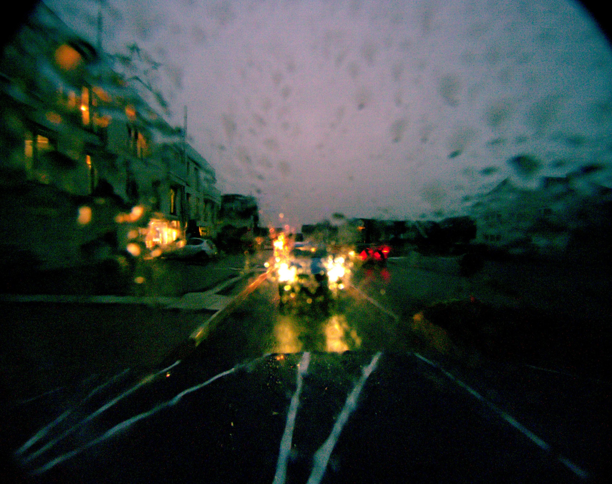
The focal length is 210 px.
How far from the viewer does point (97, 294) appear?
5579 mm

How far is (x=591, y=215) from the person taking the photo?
22268 mm

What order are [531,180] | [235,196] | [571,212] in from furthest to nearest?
1. [235,196]
2. [531,180]
3. [571,212]

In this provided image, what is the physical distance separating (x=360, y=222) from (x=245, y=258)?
57.4 metres

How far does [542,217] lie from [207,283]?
33457mm

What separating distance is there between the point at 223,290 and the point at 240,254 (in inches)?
651

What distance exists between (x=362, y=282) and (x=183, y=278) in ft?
24.1

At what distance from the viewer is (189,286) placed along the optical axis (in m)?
7.27

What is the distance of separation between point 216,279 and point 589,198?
33420 mm

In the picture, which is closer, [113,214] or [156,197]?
[113,214]

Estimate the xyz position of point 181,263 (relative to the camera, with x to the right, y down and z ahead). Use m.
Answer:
(-7.87, 1.19, 13.42)

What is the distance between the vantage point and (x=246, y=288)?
23.5ft

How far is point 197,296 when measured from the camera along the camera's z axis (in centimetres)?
606

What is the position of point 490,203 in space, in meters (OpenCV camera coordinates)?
(24.56, -5.43, 28.83)

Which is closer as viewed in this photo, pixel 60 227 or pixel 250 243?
pixel 60 227

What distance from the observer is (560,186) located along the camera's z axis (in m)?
23.6

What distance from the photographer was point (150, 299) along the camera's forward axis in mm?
5615

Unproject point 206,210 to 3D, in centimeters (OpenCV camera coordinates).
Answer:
(-1238, -411, 2650)

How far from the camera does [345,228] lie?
74.8 meters

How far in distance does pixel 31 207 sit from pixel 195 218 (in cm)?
1469

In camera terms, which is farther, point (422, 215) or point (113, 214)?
point (422, 215)

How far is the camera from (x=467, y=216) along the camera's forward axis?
160ft

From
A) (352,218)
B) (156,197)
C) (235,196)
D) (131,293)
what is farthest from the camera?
(352,218)
